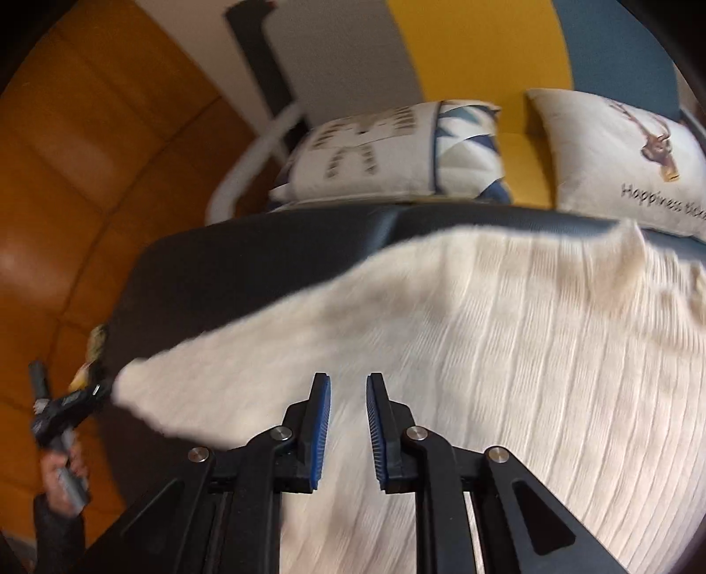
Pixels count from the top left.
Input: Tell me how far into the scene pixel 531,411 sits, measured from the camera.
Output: I'd say 116 millimeters.
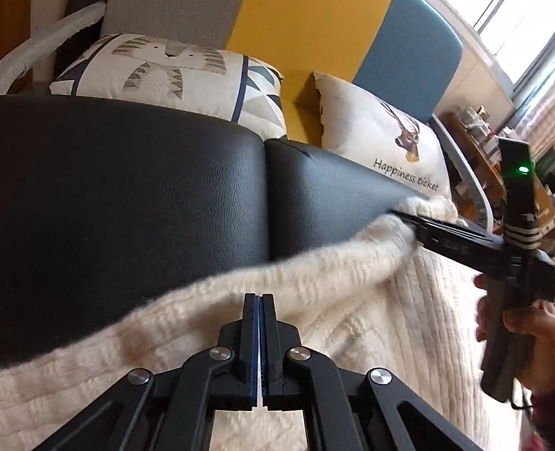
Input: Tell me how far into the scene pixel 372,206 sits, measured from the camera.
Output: I'd say 266 millimeters.
